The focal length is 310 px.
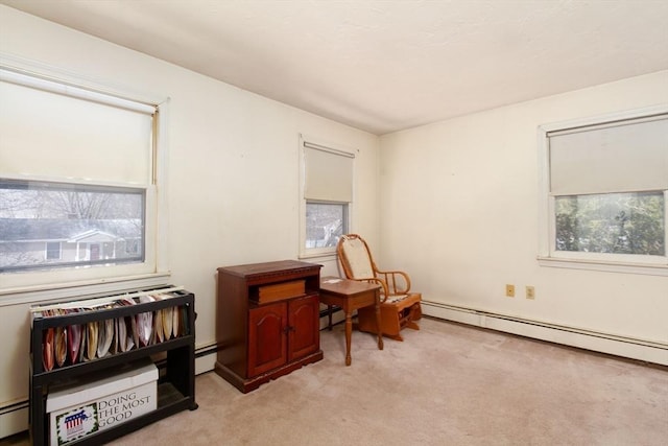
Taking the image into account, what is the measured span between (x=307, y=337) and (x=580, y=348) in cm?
245

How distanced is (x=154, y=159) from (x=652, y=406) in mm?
3688

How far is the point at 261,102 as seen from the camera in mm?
2896

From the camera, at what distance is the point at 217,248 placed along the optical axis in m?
2.56

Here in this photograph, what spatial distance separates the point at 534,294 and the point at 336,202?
7.39 feet

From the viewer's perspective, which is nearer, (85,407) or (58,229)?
(85,407)

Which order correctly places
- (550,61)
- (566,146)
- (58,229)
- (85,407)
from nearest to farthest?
(85,407)
(58,229)
(550,61)
(566,146)

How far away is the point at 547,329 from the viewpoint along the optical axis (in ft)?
9.66

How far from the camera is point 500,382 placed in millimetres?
2256

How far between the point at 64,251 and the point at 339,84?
2323 millimetres

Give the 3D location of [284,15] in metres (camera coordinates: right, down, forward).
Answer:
(-0.28, -1.19, 1.78)

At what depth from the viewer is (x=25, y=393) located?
1768mm

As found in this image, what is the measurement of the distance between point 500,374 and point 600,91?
2.55 metres

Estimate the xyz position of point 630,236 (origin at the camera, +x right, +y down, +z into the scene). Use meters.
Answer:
(2.54, 0.12, 2.66)

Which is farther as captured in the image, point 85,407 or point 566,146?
point 566,146

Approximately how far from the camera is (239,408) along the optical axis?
196 centimetres

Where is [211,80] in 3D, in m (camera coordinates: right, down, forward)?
(-1.00, -1.16, 2.54)

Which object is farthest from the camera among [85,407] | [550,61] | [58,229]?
[550,61]

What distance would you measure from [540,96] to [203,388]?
3820 mm

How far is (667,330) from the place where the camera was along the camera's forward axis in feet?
8.07

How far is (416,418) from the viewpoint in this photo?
73.2 inches

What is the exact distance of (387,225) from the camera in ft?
13.8

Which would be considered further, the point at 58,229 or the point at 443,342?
the point at 443,342
